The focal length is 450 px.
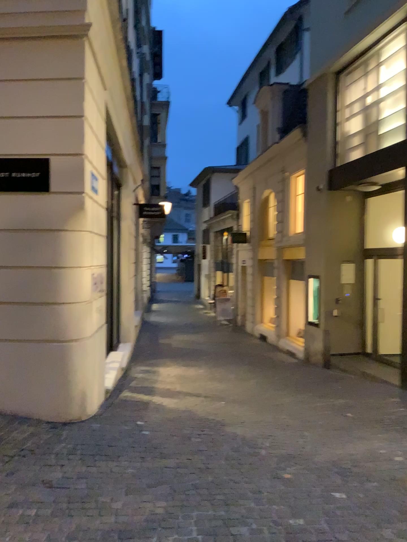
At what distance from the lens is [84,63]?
4.55 m

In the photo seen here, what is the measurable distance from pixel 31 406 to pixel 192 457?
1.84m

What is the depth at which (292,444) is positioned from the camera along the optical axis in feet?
14.2

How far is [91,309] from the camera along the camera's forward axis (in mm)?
4750

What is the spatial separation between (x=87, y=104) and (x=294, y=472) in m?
3.93

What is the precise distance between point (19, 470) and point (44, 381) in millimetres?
1288

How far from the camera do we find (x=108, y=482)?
3254mm

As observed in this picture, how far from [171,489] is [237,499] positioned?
0.48 meters

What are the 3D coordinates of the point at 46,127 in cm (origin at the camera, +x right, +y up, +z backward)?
(-159, 140, -456)

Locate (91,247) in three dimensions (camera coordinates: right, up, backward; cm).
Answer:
(-116, 18, -469)

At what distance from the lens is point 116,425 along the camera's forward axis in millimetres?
4387

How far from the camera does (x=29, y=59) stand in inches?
179

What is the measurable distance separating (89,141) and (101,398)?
9.07 ft

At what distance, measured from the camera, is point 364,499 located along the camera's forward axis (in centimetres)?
314

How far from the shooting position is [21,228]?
4609 mm

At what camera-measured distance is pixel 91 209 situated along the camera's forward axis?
462cm

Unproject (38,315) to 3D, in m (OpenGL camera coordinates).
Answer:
(-1.69, -0.52, -4.61)
